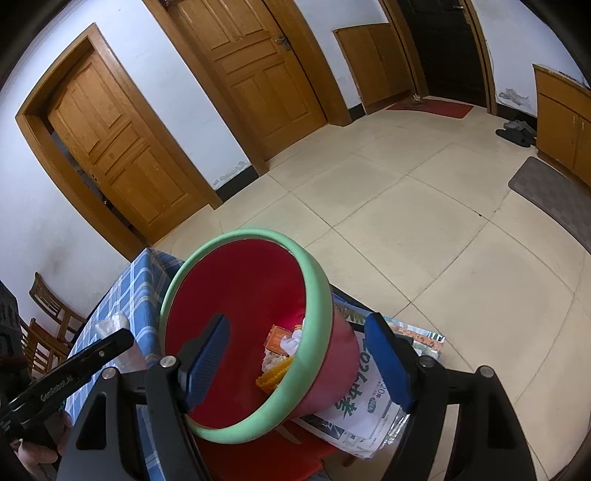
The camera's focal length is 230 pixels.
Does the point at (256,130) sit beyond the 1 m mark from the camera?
yes
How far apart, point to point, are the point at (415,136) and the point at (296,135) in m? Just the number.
1.08
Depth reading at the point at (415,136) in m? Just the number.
1.23
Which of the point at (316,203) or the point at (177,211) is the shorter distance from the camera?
point at (316,203)
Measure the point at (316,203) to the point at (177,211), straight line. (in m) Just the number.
1.35
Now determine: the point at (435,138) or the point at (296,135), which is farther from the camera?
point at (296,135)
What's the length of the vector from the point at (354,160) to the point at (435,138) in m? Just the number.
0.59
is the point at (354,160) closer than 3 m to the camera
yes
